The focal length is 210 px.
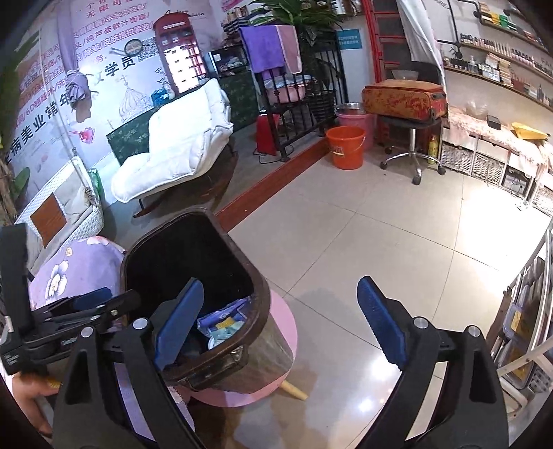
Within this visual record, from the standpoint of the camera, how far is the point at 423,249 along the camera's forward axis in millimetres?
815

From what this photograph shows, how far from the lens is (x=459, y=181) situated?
3.449 feet

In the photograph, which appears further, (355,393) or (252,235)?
(252,235)

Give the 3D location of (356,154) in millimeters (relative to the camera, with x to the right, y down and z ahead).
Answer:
(519, -478, 1343)

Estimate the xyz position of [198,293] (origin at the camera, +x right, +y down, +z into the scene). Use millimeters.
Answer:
(-44, 37, 104)

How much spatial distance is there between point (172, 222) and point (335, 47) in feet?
6.593

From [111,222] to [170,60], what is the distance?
198.4cm

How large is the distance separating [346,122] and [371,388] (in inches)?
65.14

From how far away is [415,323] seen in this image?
0.066 meters

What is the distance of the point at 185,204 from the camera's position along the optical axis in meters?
1.311

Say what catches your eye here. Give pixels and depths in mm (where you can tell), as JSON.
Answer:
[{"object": "pink stool", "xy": [286, 331]}, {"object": "tiled floor", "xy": [380, 241], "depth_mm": 918}, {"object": "white metal rack", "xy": [542, 307]}, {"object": "bin", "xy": [255, 286], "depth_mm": 220}]

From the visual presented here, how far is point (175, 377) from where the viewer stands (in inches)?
5.85

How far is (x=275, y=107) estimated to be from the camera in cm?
128.0

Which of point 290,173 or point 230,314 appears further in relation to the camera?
point 290,173

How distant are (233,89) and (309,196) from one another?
184.3 centimetres

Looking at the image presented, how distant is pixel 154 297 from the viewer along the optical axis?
0.365 meters

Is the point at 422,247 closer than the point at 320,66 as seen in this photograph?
Yes

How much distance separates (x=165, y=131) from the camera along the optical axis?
149.1cm
